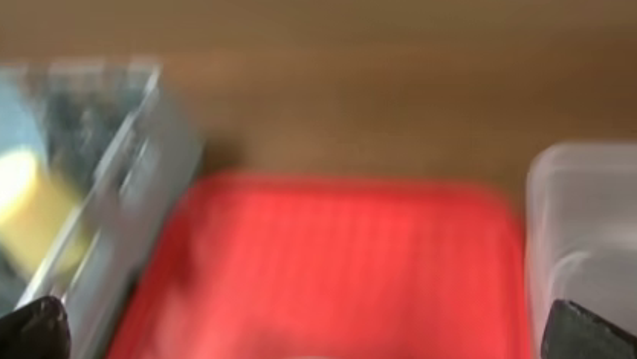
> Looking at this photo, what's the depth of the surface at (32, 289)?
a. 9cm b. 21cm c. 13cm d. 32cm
d
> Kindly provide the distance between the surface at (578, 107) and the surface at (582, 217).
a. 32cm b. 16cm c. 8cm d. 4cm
b
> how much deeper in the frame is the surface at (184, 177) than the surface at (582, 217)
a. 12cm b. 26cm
a
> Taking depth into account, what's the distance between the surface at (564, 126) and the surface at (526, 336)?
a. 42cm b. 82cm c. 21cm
c
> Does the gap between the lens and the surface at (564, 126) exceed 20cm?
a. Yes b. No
a
